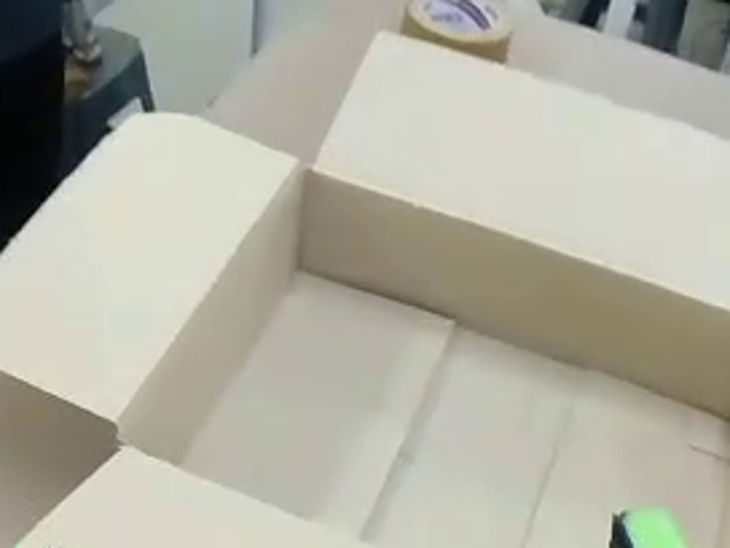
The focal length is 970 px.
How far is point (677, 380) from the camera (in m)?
0.640
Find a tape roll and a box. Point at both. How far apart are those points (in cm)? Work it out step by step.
Tape roll: at (468, 22), depth ≈ 89.8 cm
Box: at (390, 372), depth ≈ 66.2 cm
Offset across the image ≈ 32.6 cm
Depth offset = 89.8 - 66.2 = 23.6 cm
Straight-line distance = √(offset across the image² + depth offset²) = √(32.6² + 23.6²) = 40.2 cm
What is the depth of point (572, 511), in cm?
58.9
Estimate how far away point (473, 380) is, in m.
0.662
